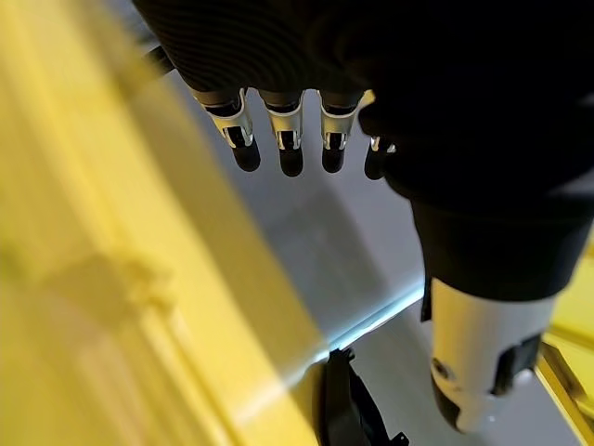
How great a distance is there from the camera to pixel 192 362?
0.479ft

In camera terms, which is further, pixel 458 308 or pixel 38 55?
pixel 38 55

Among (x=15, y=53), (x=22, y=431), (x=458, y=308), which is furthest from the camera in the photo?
(x=15, y=53)

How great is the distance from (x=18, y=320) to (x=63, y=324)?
0.02 m

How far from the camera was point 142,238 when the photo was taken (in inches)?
6.34

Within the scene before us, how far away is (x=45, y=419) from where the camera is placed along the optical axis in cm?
11.9

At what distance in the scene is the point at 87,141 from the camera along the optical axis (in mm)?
167

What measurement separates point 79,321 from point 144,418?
0.169 feet

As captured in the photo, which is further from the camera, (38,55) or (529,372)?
(38,55)

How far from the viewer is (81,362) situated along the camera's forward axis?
12.7cm

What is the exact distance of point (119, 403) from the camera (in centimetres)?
12.6

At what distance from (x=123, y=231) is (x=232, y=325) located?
0.08 m

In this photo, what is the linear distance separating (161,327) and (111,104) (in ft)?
0.51

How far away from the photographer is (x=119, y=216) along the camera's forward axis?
0.16 meters

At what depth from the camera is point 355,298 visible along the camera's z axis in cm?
88.2

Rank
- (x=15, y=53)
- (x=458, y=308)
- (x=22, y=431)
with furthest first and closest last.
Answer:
1. (x=15, y=53)
2. (x=22, y=431)
3. (x=458, y=308)

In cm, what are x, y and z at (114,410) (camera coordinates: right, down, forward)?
(-8.1, 7.3, 12.5)

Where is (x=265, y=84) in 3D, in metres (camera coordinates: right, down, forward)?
(-0.011, -0.046, 0.087)

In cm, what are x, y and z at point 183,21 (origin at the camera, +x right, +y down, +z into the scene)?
(-3.0, -5.4, 7.2)

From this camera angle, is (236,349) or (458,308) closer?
(458,308)

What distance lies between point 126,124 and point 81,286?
0.396 ft

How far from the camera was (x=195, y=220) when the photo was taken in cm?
20.6

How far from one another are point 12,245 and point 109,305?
0.162ft
